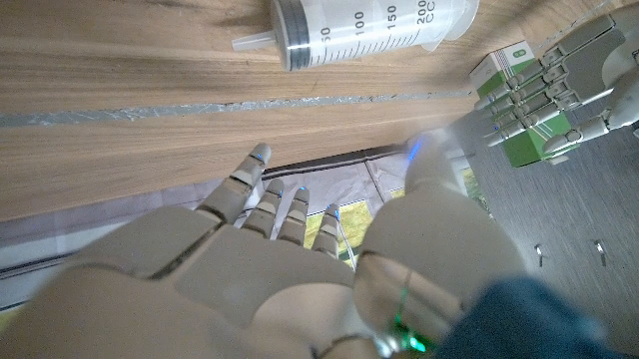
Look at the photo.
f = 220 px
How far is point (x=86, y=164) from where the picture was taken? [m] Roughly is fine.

Approximately 0.28 m.

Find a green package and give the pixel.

(x=524, y=146)

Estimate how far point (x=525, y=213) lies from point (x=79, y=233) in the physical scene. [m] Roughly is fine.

Approximately 2.13 m.

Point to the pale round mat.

I can't answer that: there isn't a pale round mat in the photo.

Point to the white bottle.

I'd need a view that shows the white bottle, and this one doesn't.

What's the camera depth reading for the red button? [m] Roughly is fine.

No red button in view, so I can't say.

